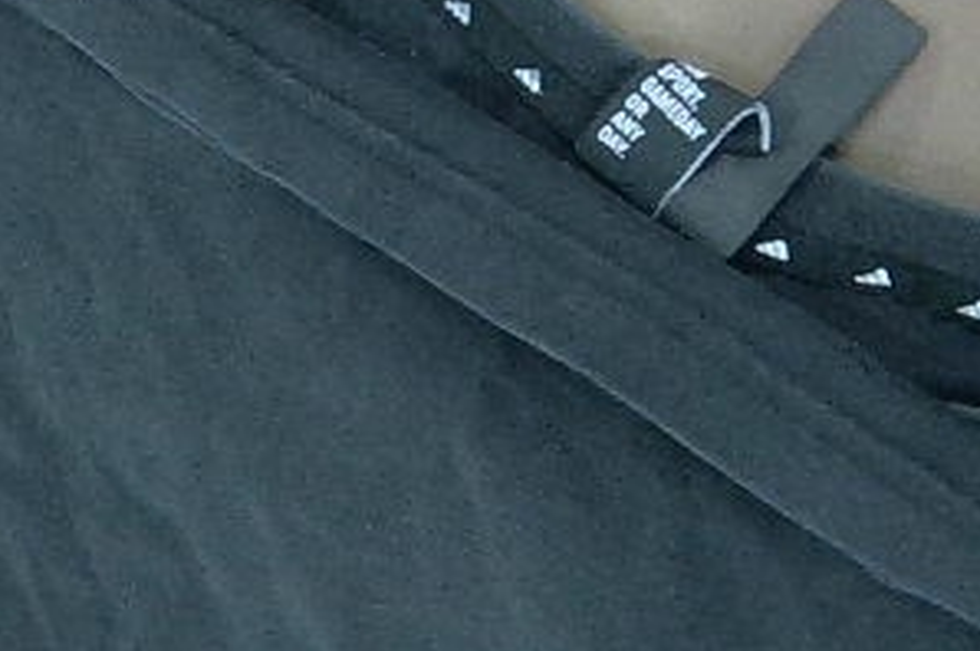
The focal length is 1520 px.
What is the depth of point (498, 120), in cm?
30.5
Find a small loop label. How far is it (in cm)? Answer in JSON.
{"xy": [741, 110], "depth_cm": 28.0}
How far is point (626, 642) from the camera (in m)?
0.328
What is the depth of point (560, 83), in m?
0.300
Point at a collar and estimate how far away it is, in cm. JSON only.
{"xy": [906, 310], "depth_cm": 28.6}
